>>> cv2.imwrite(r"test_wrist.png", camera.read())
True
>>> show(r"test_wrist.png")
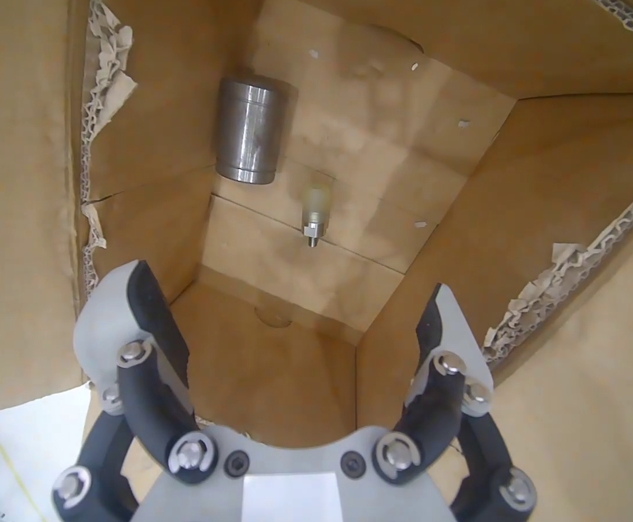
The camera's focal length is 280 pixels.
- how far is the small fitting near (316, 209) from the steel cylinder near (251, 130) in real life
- About 0.088m
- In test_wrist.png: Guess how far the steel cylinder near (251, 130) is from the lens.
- About 0.208m
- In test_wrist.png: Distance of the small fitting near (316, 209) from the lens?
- About 0.261m
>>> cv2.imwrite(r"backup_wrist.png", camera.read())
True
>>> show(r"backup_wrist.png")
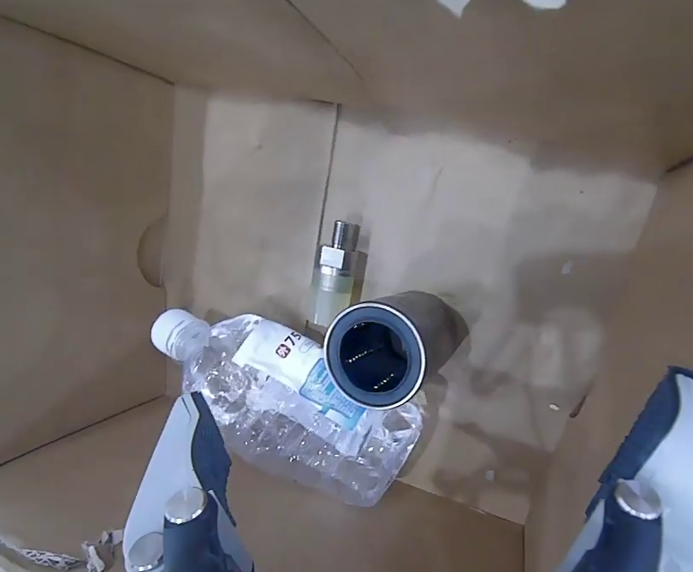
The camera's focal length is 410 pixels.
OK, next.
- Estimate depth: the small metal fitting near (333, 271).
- About 0.249m
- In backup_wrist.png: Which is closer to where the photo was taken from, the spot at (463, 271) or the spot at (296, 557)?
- The spot at (296, 557)
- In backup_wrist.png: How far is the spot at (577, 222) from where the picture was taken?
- About 0.213m
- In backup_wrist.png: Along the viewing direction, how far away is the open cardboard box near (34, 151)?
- About 0.231m
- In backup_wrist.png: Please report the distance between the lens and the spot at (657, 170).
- About 0.196m
